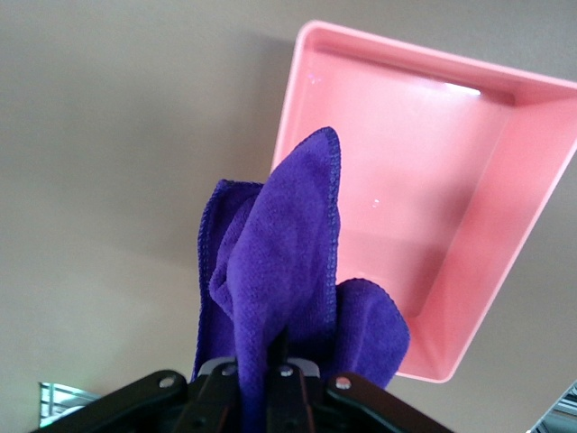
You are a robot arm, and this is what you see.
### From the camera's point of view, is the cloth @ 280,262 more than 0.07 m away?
Yes.

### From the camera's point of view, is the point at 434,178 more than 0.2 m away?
Yes.

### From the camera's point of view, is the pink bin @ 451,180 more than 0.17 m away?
Yes.

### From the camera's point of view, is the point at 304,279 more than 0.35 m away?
No.

